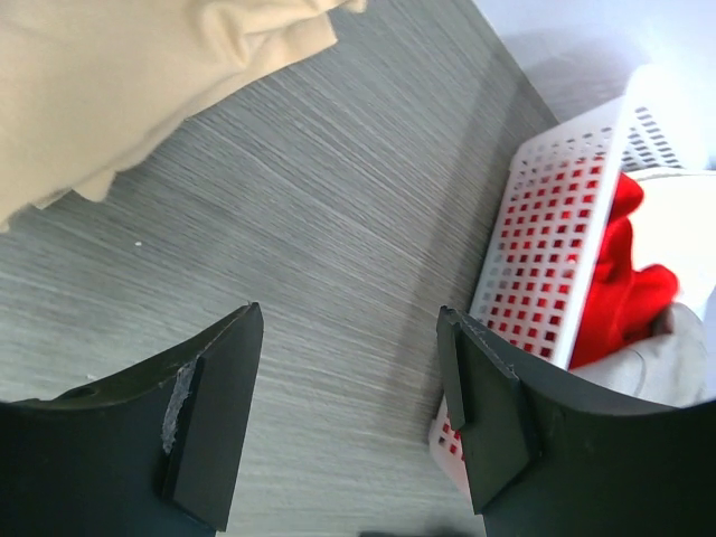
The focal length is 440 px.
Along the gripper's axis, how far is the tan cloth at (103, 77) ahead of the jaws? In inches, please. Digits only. 3.0
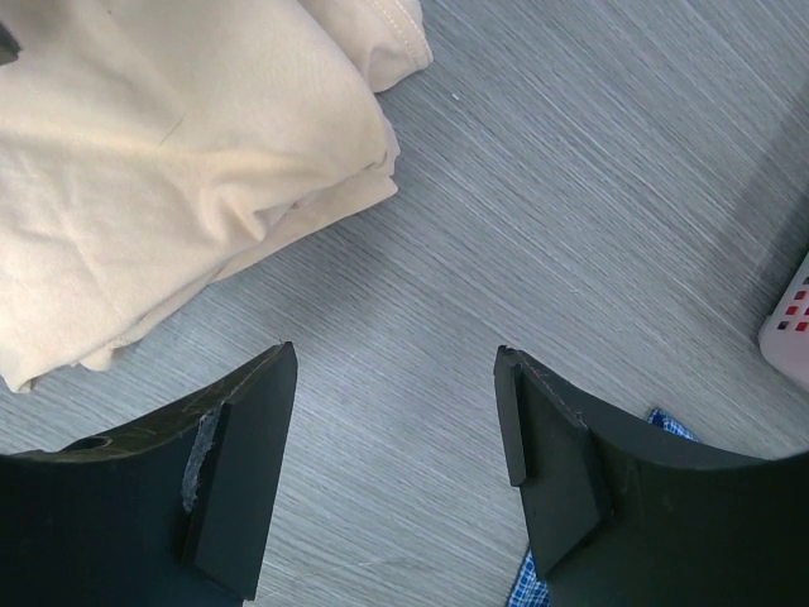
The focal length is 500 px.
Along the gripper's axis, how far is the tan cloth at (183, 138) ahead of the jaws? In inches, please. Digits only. 3.5
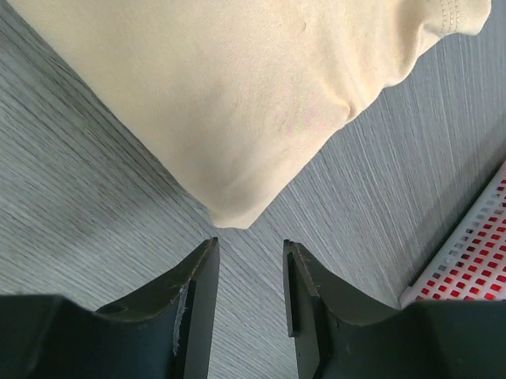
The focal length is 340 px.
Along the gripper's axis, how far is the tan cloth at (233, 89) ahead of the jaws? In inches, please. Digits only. 1.8
